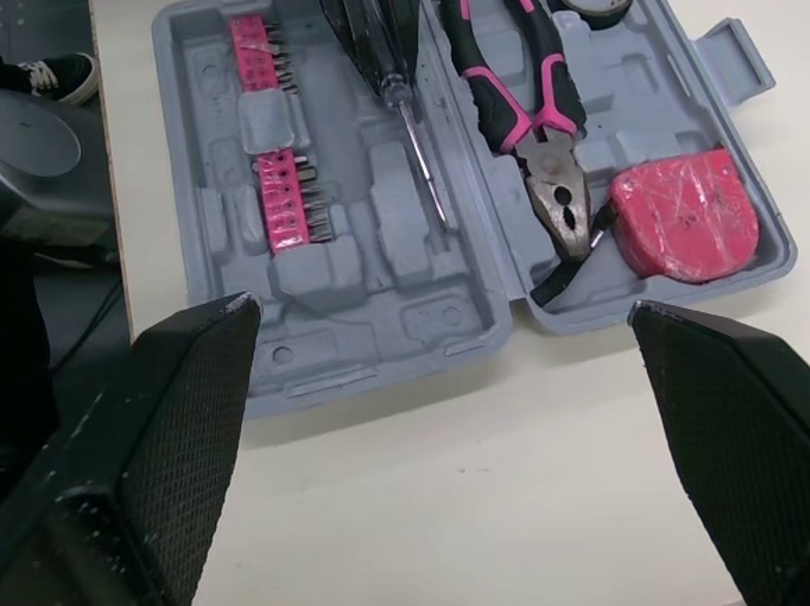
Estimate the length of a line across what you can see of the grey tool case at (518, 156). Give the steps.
Real size: about 24.0 cm
Opposite edges: (179, 216), (730, 120)
Size in pixels = sqrt((730 - 179)^2 + (216 - 120)^2) = 559 px
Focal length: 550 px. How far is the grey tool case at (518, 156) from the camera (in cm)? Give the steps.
Distance from the camera = focal length * real size / size in pixels = 550 * 24.0 / 559 = 23.6 cm
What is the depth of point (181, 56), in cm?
25.5
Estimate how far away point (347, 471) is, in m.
0.20
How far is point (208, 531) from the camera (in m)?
0.07
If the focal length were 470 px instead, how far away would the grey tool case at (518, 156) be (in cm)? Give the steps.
Distance from the camera = focal length * real size / size in pixels = 470 * 24.0 / 559 = 20.2 cm
